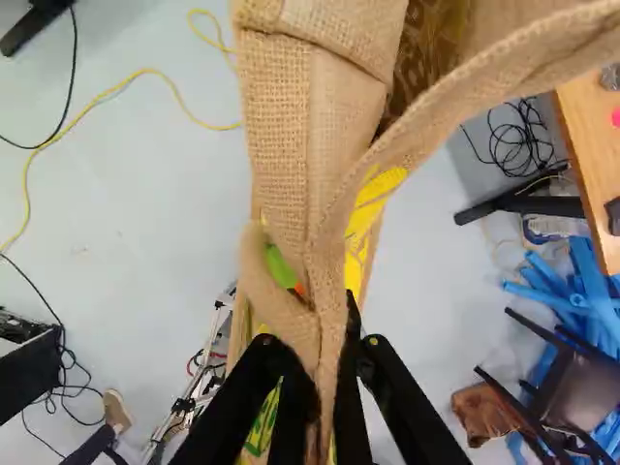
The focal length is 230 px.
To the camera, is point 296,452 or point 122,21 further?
point 122,21

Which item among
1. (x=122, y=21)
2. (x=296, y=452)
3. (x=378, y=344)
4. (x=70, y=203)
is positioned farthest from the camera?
(x=70, y=203)

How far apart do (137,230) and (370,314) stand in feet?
4.47

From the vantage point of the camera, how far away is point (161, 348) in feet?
4.47

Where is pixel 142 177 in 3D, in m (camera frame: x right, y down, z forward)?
(-0.906, -0.330, 1.180)

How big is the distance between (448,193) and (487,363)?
110.4 cm

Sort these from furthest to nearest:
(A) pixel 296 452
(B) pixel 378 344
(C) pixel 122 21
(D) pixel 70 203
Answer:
(D) pixel 70 203, (C) pixel 122 21, (B) pixel 378 344, (A) pixel 296 452

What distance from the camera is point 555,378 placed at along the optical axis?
102.2 cm

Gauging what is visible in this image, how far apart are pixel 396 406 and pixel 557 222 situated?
4.753 feet

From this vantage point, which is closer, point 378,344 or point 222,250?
point 378,344

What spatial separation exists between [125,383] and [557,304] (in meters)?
2.50

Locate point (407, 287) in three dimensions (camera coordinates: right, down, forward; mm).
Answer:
(499, 256, 1313)

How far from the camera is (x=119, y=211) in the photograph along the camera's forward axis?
3.972 feet

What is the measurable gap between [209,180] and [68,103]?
0.79 meters

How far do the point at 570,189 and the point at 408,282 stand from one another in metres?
0.89

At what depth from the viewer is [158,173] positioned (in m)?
1.18

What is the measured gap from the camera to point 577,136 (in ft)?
1.69

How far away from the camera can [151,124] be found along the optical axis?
113.2cm

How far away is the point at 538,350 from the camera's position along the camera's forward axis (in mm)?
1426

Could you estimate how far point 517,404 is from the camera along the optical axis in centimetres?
113.1

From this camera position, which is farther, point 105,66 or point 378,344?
point 105,66

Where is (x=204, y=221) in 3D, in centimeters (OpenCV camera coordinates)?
(-60.6, -11.0, 122.9)

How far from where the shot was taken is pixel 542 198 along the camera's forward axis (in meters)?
0.94
